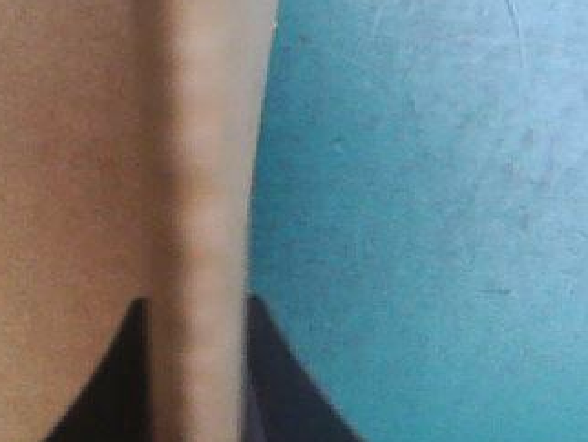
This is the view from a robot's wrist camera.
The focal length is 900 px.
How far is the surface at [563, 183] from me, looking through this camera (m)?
0.209
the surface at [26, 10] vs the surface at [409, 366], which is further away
surface at [409, 366]
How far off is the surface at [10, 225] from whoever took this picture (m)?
0.175
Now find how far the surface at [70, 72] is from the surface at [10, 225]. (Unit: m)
0.034
